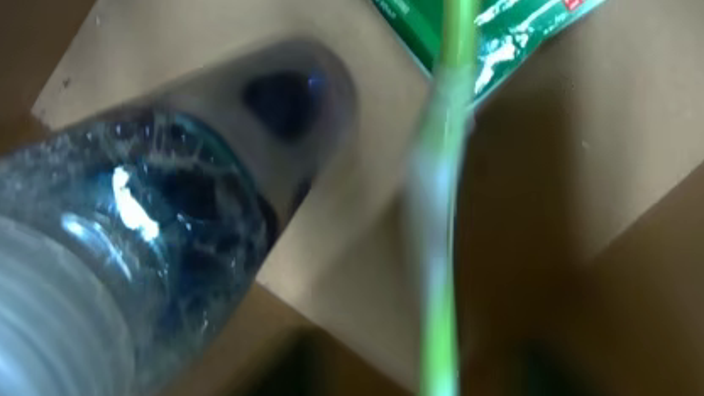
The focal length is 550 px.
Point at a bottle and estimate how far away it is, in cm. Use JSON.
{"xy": [68, 266], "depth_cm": 7.6}
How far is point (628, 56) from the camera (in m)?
0.17
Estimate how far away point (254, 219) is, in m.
0.10
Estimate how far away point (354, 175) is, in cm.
19.0
